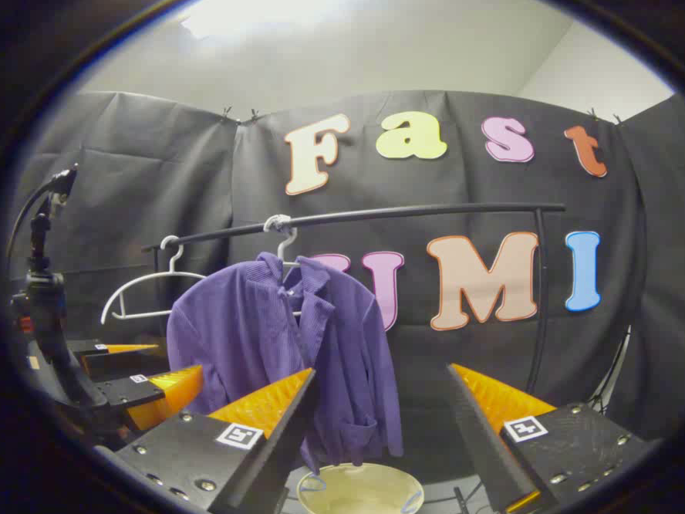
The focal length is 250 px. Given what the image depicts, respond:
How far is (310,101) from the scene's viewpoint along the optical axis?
0.879 meters

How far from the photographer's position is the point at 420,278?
0.688m

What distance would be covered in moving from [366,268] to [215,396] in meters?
0.571

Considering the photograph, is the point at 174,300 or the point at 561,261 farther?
the point at 174,300

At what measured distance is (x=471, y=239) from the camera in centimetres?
63.9

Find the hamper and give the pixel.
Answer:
(360, 498)

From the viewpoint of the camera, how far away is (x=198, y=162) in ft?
2.312

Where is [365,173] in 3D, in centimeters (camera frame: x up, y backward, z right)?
(31.6, -77.2, 6.8)

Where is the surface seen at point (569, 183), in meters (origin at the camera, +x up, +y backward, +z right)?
(0.316, -0.541, 0.770)

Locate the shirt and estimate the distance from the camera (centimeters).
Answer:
(283, 341), 36.3 centimeters

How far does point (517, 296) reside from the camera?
0.587 m

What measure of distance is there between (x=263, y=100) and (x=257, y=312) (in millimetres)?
1002

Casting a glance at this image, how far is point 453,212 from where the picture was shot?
14.83 inches

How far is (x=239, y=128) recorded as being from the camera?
922 millimetres

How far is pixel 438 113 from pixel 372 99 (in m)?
0.276

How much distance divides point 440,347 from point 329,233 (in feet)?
1.771

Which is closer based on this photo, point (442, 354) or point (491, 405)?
point (491, 405)

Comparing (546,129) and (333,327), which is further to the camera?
(546,129)

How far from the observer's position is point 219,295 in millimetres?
353
